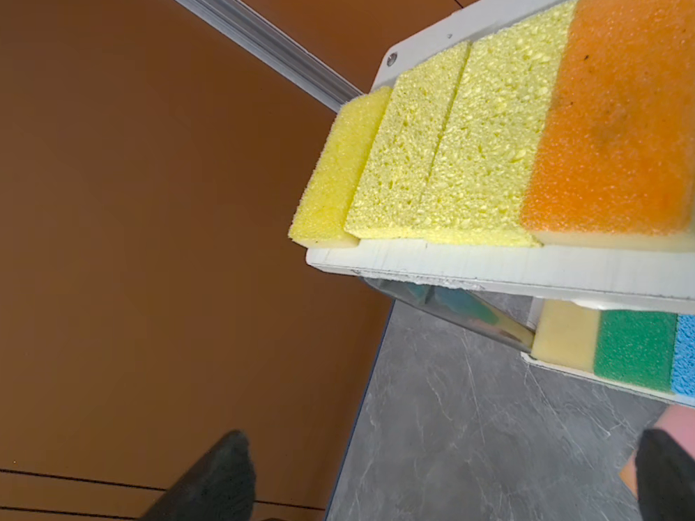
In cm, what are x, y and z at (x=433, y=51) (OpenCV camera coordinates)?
(6.6, -15.1, 34.0)

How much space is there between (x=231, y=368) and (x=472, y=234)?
652 millimetres

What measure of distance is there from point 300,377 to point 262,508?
7.33 inches

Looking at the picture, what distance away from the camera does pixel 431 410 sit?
70.2cm

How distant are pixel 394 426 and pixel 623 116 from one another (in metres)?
0.67

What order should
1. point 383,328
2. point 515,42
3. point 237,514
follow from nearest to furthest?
point 237,514 < point 515,42 < point 383,328

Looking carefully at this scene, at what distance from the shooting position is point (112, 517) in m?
0.74

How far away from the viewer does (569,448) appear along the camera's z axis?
19.91 inches

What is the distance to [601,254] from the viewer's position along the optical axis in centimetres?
16.7

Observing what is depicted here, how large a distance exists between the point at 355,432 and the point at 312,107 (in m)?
0.53

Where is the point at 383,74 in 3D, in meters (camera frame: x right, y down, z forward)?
(0.033, -0.155, 0.400)

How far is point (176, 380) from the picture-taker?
76.9 cm

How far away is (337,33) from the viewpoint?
2.337 feet

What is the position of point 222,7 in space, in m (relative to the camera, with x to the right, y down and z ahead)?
(-0.190, -0.371, 0.737)

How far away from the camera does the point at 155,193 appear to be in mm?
739

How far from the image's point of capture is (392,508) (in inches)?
27.64

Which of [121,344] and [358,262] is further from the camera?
[121,344]

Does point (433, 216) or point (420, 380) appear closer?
point (433, 216)

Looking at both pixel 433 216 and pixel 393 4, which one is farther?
pixel 393 4

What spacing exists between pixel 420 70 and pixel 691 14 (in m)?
0.19

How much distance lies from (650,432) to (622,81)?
5.15 inches

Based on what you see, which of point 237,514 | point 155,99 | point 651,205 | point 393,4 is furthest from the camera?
point 155,99

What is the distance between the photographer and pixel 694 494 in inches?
2.74
